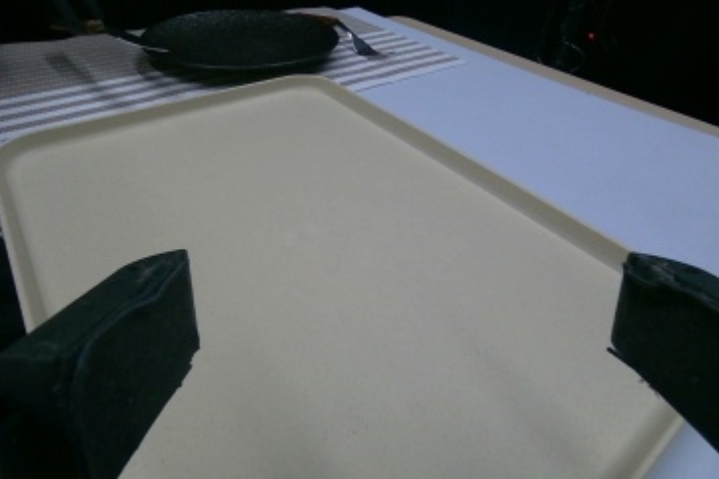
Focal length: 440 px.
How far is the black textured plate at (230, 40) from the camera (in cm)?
46.7
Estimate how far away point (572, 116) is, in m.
0.399
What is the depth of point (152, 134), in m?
0.333
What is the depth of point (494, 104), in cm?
41.3
